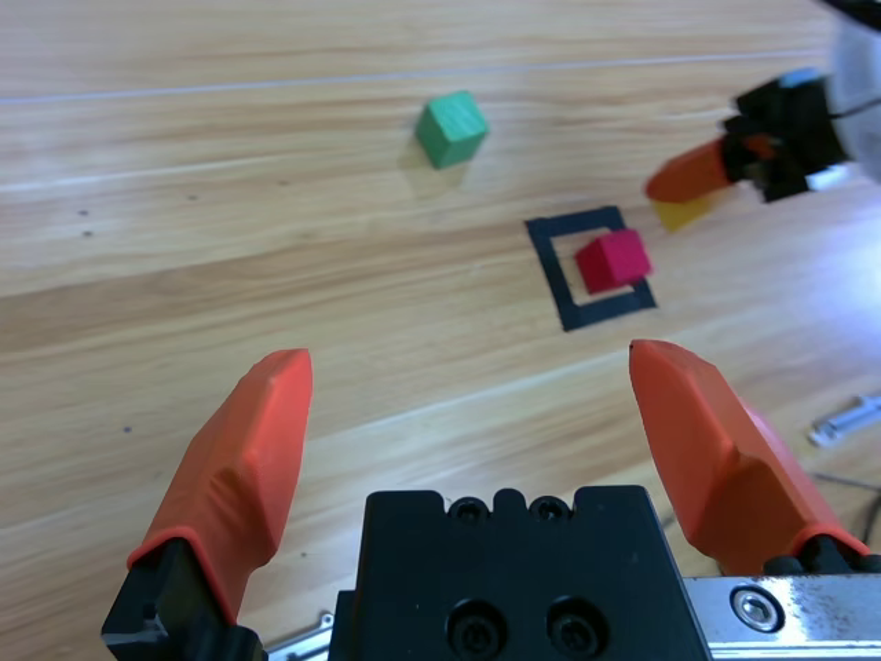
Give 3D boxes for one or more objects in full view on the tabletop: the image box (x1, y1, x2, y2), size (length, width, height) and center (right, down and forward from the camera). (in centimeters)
- green cube: [416, 91, 489, 169], [4.7, 4.4, 4.1], [0.7, -15.9, 44.5] cm
- red cube: [575, 230, 651, 295], [4.2, 3.9, 4.4], [14.4, -5.4, 45.4] cm

